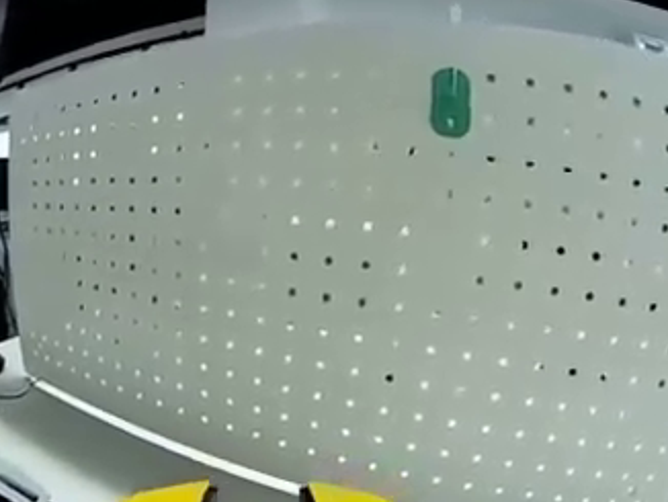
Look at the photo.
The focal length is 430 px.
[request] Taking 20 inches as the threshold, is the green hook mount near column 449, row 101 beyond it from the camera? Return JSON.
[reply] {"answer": false}
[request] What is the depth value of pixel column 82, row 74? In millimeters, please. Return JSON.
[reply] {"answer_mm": 346}
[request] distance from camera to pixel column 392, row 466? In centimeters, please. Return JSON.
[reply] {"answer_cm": 30.2}
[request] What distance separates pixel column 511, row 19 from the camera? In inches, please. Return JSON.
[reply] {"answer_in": 93.1}
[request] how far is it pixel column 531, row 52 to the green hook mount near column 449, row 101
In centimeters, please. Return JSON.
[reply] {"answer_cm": 6.8}
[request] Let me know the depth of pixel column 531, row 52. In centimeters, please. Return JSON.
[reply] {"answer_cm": 23.9}
